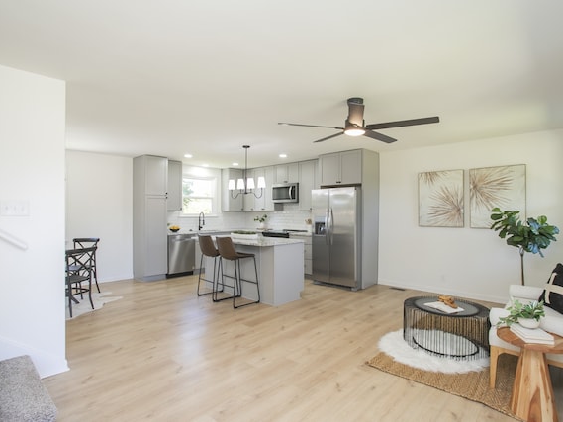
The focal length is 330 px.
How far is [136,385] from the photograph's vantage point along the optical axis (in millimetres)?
2602

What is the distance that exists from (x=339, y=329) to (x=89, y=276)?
346cm

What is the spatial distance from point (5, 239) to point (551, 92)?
15.7 feet

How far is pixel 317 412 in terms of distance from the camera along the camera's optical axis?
223 centimetres

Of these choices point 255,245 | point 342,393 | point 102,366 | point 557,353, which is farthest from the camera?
point 255,245

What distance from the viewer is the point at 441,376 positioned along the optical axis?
264 centimetres

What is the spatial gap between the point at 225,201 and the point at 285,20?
252 inches

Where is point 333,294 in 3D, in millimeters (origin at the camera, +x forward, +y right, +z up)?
(5377, 865, -1366)

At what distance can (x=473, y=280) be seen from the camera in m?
4.94

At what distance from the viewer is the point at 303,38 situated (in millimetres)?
2104

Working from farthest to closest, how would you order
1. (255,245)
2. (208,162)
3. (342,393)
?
(208,162), (255,245), (342,393)

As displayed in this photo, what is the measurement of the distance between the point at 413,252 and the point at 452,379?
322 centimetres

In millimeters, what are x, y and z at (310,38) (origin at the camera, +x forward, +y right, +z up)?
(2102, 185, 1109)

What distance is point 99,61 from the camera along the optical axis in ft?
8.20

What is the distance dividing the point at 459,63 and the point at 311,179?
4471 mm

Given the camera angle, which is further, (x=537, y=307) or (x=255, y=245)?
(x=255, y=245)

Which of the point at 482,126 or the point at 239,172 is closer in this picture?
the point at 482,126

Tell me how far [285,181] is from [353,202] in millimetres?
2151

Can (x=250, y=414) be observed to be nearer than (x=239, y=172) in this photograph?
Yes

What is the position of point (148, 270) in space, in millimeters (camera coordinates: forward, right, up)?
(6371, -2519, -1131)

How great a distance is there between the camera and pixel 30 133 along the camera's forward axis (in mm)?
2710

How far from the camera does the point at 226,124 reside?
4127 mm

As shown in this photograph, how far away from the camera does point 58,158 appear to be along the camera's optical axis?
9.30ft
